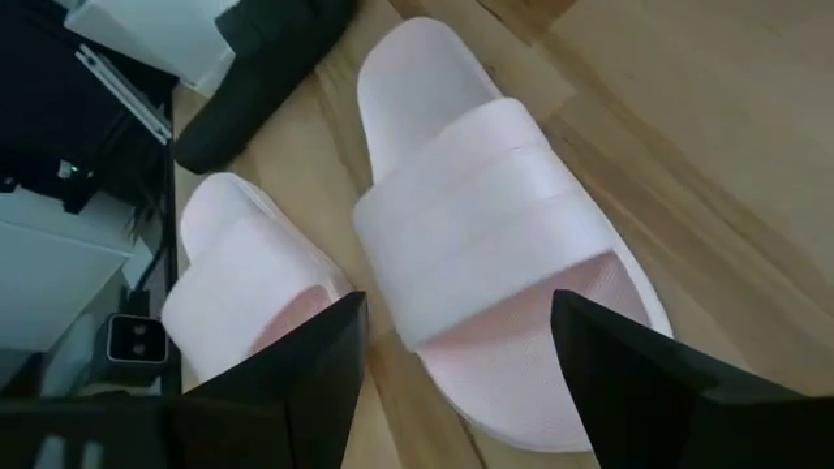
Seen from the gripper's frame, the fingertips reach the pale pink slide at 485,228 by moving 1.1 cm right, 0.4 cm up and 4.9 cm forward.
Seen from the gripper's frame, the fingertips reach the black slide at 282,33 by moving 13.1 cm left, 9.1 cm up and 29.1 cm forward.
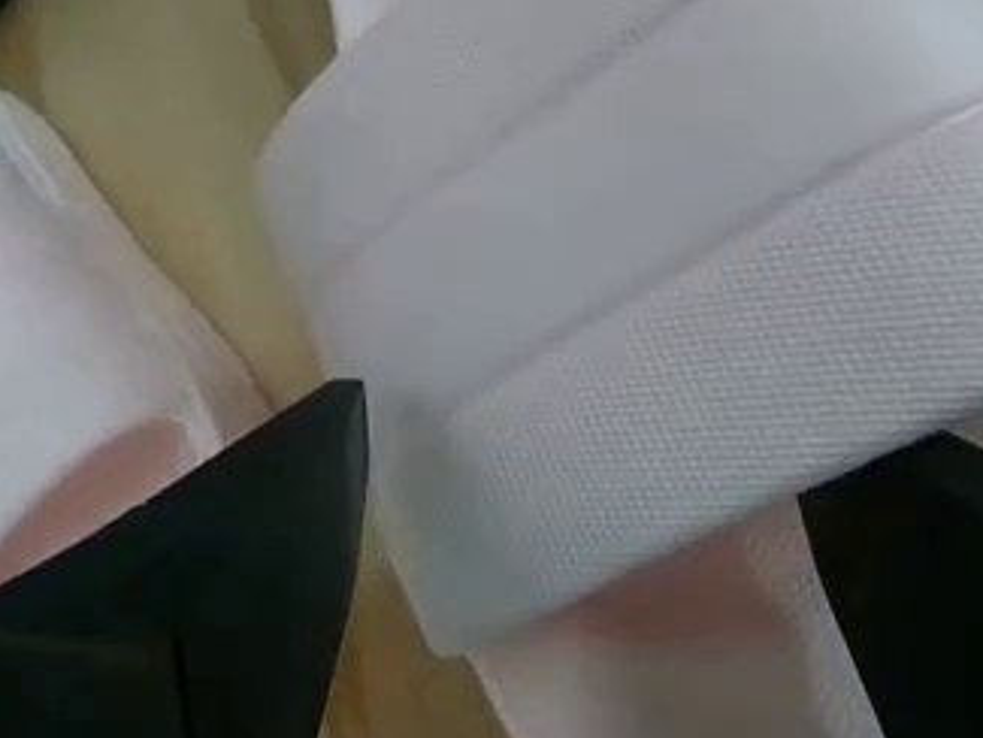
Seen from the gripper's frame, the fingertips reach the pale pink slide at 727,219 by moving 1.2 cm right, 2.4 cm up and 0.1 cm back.
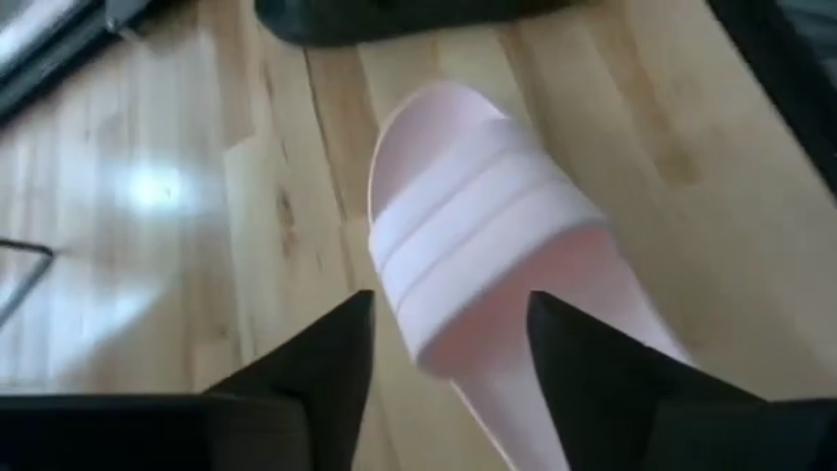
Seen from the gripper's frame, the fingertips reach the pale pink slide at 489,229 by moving 1.5 cm right, 0.6 cm up and 5.1 cm forward.
